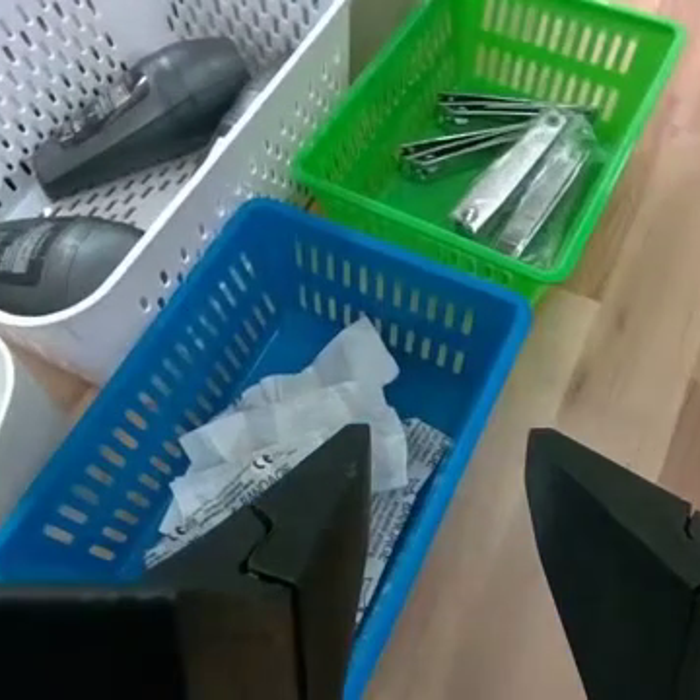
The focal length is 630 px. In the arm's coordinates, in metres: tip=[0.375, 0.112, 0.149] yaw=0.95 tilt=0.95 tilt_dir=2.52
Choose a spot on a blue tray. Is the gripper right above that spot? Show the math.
Blue tray: at (119, 469)
Going straight down, the gripper lands at: (428, 626)
Offset right in the image ≈ -0.104 m
Offset up in the image ≈ 0.042 m
Image right, in the arm's axes = (cos(yaw), sin(yaw)) = (cos(0.95), sin(0.95)) = (0.582, 0.813)
Image up, in the arm's axes = (-sin(yaw), cos(yaw)) = (-0.813, 0.582)
Move = offset right × image right + offset up × image up = -0.104 × (0.582, 0.813) + 0.042 × (-0.813, 0.582) = (-0.095, -0.060) m
Target = tip + move = (0.375, 0.112) + (-0.095, -0.060) = (0.280, 0.052) m
Length of the move = √((-0.095)² + (-0.060)²) = 0.112 m
Lined up (within 0.02 m)? 0.112 ≥ 0.02, so no
